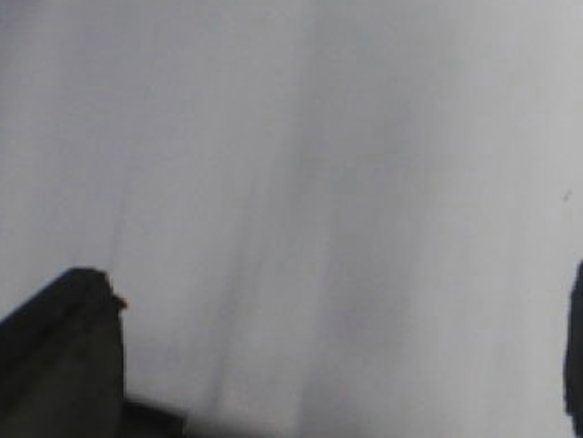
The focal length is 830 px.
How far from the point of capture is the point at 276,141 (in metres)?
0.343

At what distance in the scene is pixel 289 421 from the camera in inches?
13.10

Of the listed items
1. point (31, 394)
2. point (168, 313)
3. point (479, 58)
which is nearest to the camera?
point (31, 394)

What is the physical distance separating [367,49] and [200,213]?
0.099 meters

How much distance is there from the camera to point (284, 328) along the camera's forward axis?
1.102ft

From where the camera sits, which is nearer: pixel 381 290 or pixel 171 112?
pixel 381 290

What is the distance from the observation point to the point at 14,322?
0.319 ft

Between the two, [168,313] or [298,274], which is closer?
[298,274]

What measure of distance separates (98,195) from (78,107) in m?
0.044

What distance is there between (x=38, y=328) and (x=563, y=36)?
25.0 centimetres

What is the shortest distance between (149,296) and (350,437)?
105mm

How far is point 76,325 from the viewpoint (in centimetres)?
10.0

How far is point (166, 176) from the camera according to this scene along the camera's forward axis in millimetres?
364

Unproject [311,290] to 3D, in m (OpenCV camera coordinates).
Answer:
(0.008, 0.028, 0.332)

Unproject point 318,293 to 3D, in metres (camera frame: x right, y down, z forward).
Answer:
(0.011, 0.029, 0.331)

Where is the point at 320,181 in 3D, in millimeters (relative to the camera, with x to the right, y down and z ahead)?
(12, -15, 333)

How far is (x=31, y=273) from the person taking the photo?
1.284ft

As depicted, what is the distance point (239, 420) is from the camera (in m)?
0.342

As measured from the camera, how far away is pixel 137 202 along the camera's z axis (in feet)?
1.213

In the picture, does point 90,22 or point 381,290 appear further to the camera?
point 90,22

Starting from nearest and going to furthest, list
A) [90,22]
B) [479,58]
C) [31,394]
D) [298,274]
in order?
[31,394]
[479,58]
[298,274]
[90,22]

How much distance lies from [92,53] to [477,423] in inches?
9.23

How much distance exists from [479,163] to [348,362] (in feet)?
0.298
